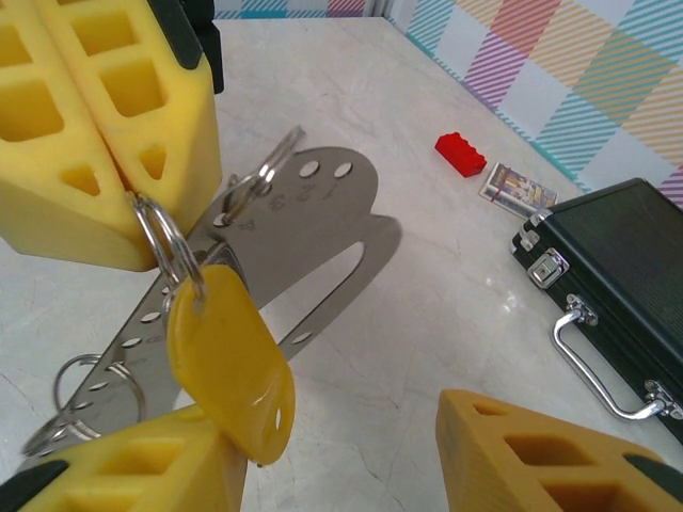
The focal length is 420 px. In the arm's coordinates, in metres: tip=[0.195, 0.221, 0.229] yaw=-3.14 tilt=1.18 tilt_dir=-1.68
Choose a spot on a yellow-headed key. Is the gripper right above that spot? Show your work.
Yellow-headed key: at (229, 365)
Where the gripper would land: below the picture
Gap right in the picture: about -0.026 m
Gap up in the picture: about 0.001 m
Picture right, in the arm's axes = (cos(yaw), sin(yaw)) = (cos(-3.14), sin(-3.14)) = (-1.000, -0.002)
Picture up, in the arm's axes = (-sin(yaw), cos(yaw)) = (0.002, -1.000)
Move = gap right * picture right + gap up * picture up = -0.026 * (-1.000, -0.002) + 0.001 * (0.002, -1.000) = (0.026, -0.001) m
Target = tip + move = (0.195, 0.221) + (0.026, -0.001) = (0.221, 0.220) m
Distance to move = sqrt(0.026^2 + (-0.001)^2) = 0.026 m
Lined up (within 0.02 m)? 0.026 >= 0.02, so no
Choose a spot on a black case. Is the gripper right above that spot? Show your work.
Black case: at (619, 245)
Where the gripper would land: below the picture
Gap right in the picture: about 0.321 m
Gap up in the picture: about 0.242 m
Picture right, in the arm's axes = (cos(yaw), sin(yaw)) = (cos(-3.14), sin(-3.14)) = (-1.000, -0.002)
Picture up, in the arm's axes = (-sin(yaw), cos(yaw)) = (0.002, -1.000)
Move = gap right * picture right + gap up * picture up = 0.321 * (-1.000, -0.002) + 0.242 * (0.002, -1.000) = (-0.321, -0.243) m
Target = tip + move = (0.195, 0.221) + (-0.321, -0.243) = (-0.126, -0.022) m
Distance to move = sqrt((-0.321)^2 + (-0.243)^2) = 0.403 m
Lined up (within 0.02 m)? 0.403 >= 0.02, so no
